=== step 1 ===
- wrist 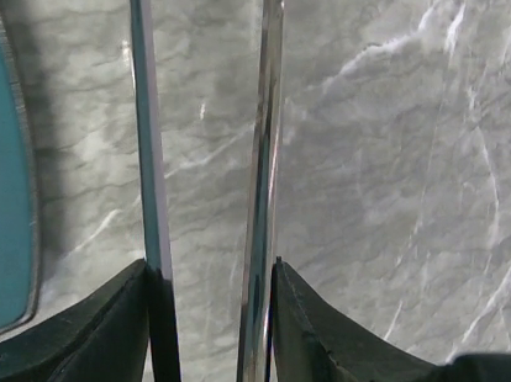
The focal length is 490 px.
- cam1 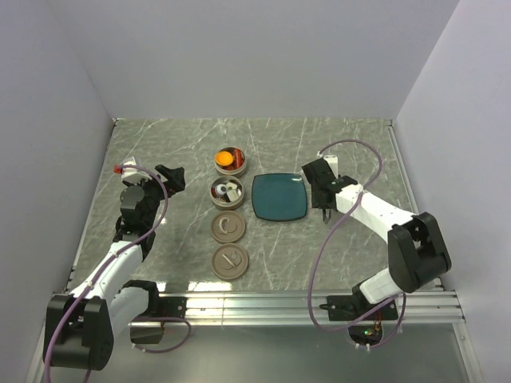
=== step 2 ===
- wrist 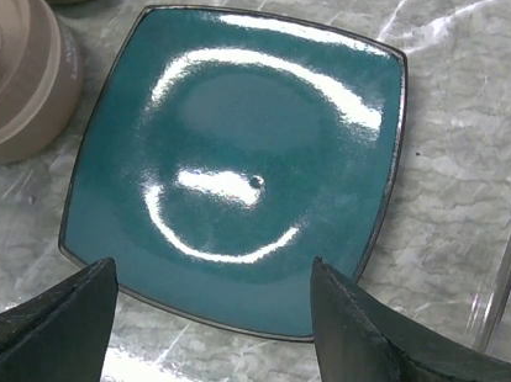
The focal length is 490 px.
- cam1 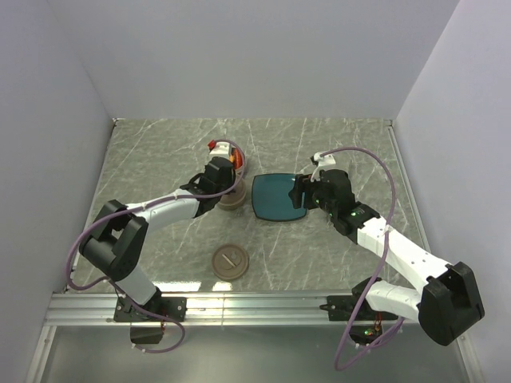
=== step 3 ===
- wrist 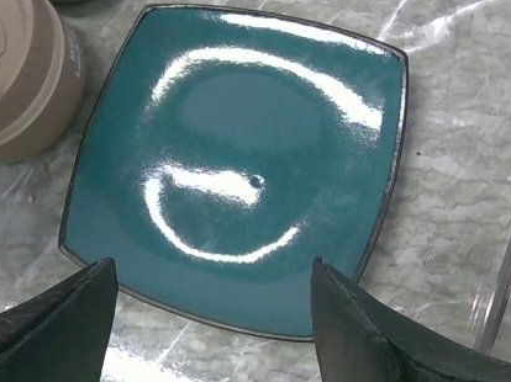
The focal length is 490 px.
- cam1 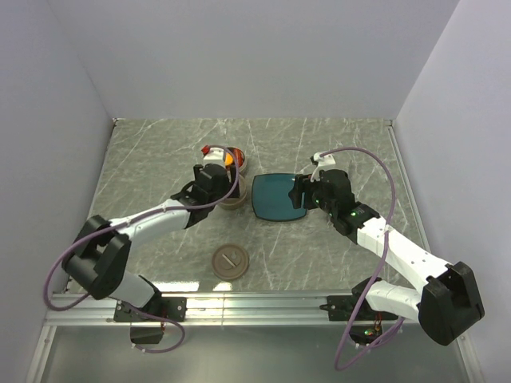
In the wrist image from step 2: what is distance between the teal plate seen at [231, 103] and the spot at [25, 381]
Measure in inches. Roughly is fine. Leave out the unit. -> 9
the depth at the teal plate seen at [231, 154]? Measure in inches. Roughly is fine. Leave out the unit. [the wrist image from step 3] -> 11
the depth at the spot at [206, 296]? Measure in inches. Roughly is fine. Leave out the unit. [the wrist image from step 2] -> 11
